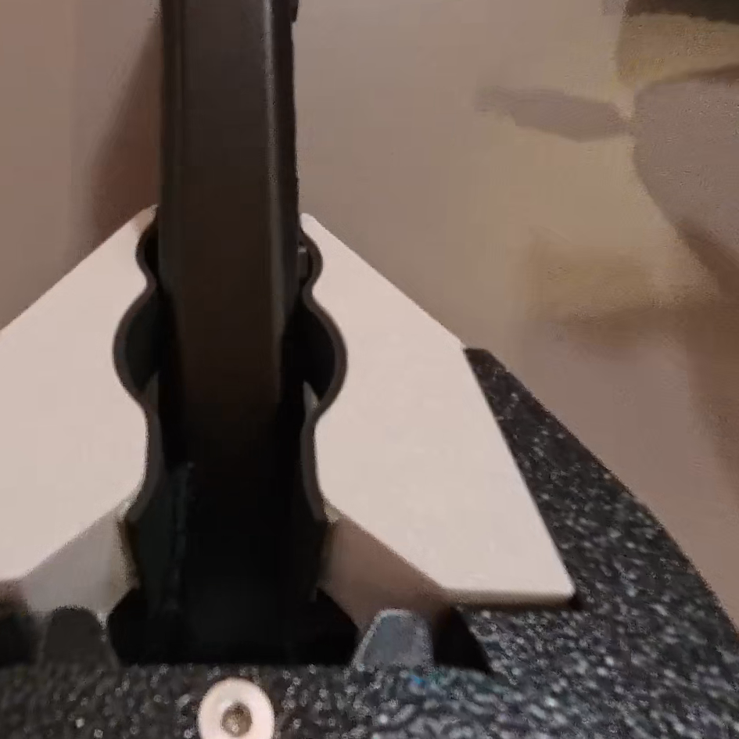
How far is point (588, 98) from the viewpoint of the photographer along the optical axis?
0.168 meters

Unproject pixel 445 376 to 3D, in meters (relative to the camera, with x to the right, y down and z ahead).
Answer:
(0.009, 0.000, 0.095)

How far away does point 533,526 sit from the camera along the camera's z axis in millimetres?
78

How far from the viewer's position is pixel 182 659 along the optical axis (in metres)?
0.104

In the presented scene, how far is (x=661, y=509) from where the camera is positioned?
16.8cm

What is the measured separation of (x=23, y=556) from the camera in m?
0.062

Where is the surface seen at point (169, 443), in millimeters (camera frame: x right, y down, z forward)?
(-34, 12, 103)

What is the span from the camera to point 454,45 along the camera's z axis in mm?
162

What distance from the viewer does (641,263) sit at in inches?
6.67

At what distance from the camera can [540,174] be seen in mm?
165

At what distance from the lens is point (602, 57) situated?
16.9cm
